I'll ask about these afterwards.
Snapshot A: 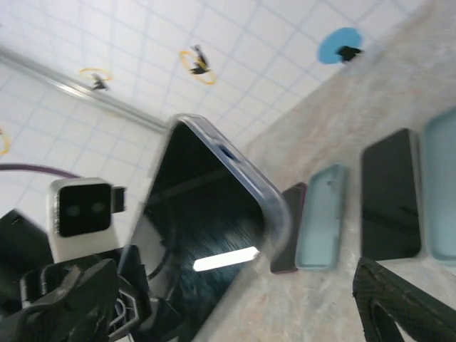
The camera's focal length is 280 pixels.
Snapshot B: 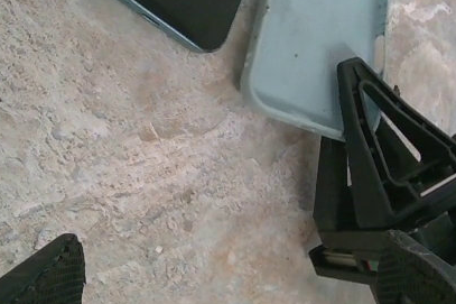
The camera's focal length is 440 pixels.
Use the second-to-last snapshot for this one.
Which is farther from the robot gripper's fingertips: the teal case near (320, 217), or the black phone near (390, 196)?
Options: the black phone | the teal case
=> the teal case
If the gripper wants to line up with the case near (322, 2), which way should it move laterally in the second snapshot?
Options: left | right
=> right
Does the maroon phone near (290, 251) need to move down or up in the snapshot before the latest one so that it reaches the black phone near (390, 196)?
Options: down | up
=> up
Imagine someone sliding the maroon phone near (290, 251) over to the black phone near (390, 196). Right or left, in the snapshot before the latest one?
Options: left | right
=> right
